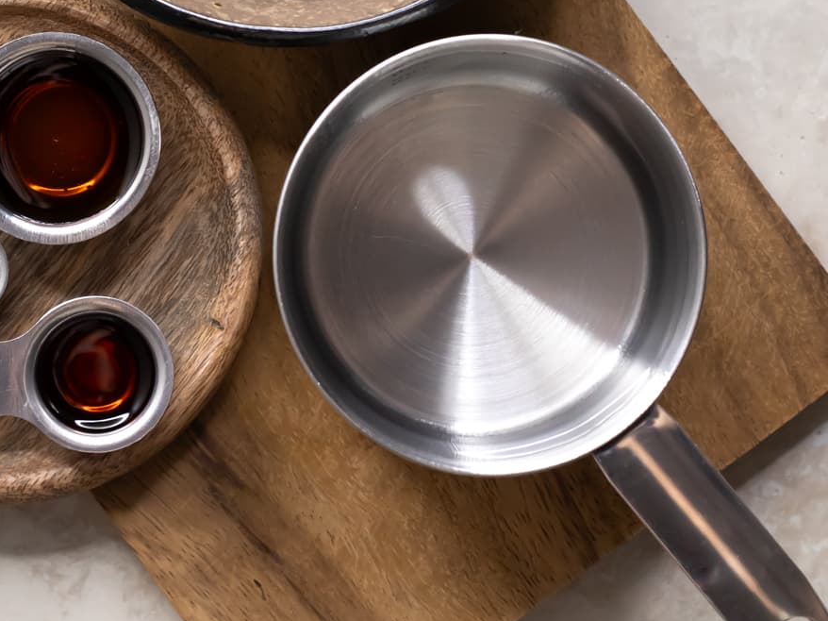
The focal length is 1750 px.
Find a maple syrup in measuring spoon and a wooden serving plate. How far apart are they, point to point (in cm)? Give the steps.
Maple syrup in measuring spoon: at (58, 138), depth ≈ 36.3 cm
Wooden serving plate: at (133, 259), depth ≈ 37.3 cm
Difference across the image ≈ 3.0 cm
Depth difference = 37.3 − 36.3 = 1.0 cm
Total distance = √(difference across the image² + depth difference²) = √(3.0² + 1.0²) = 3.2 cm
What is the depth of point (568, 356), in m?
0.374
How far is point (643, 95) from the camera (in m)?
0.375
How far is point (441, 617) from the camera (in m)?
0.377
